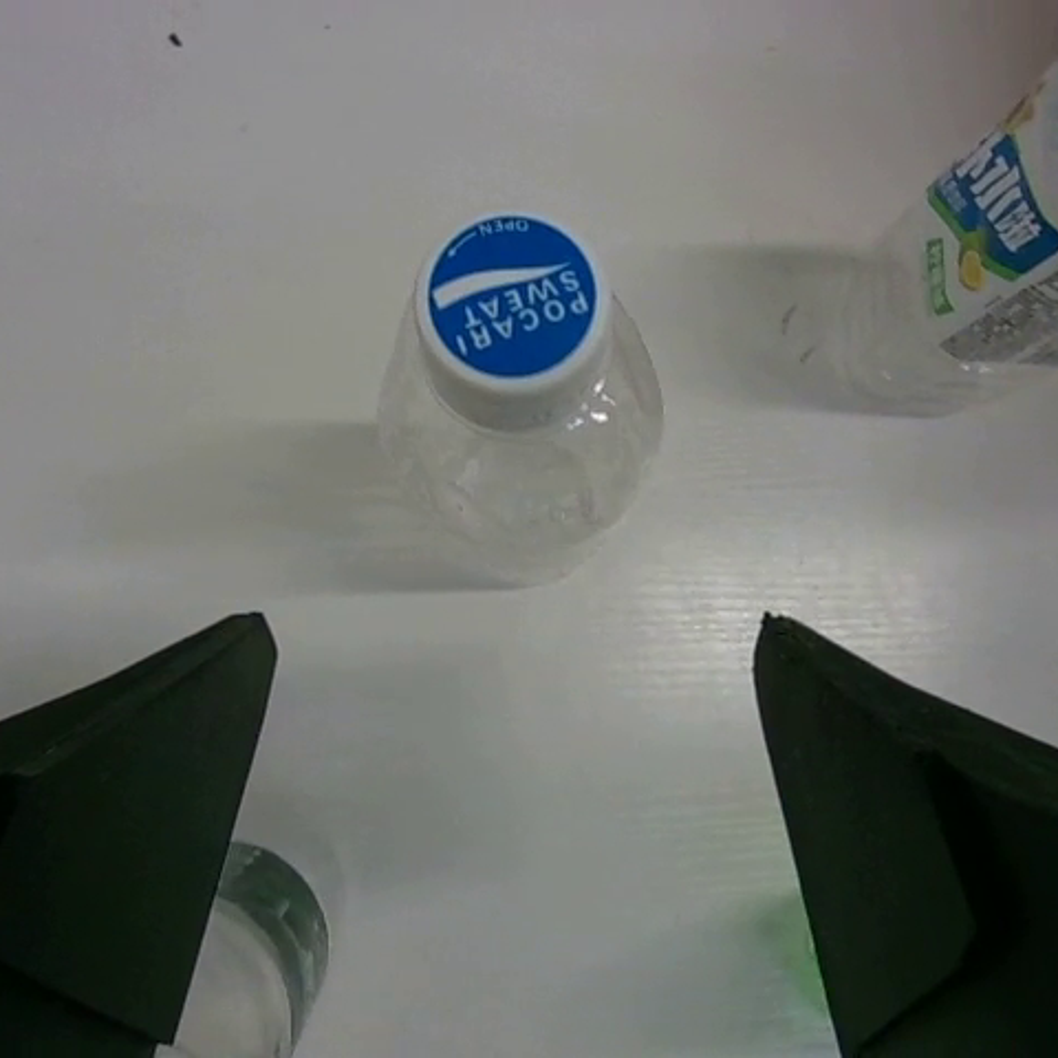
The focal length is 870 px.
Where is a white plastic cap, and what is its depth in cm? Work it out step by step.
Position in the image: (514, 296)
Endpoints: (512, 214), (512, 430)
Size in the image = 430 - 214 = 216 px
Physical size ≈ 3.2 cm
Distance from the camera = focal length · physical size / size in the image = 870 · 3.2 / 216 = 12.9 cm
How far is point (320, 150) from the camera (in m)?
0.345
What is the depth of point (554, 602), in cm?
32.7
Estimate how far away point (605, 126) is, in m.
0.354
